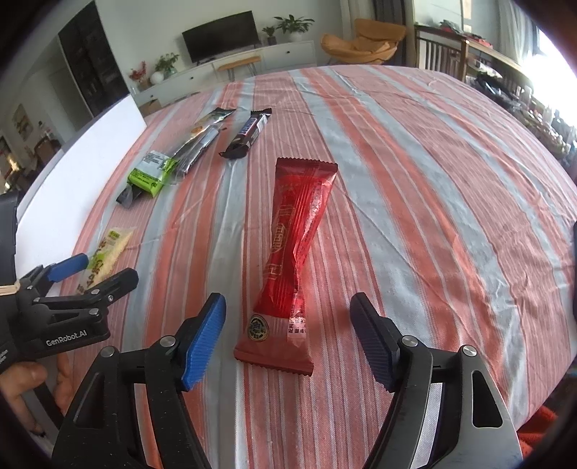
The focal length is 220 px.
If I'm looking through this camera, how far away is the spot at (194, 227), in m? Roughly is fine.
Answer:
0.18 meters.
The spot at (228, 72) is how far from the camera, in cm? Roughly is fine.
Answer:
202 centimeters.
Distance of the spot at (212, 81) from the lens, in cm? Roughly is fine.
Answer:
208 centimeters.
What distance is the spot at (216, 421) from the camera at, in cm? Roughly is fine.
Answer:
9 centimeters.
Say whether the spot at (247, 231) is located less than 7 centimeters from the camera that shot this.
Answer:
No.
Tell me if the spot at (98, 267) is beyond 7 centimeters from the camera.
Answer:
Yes.
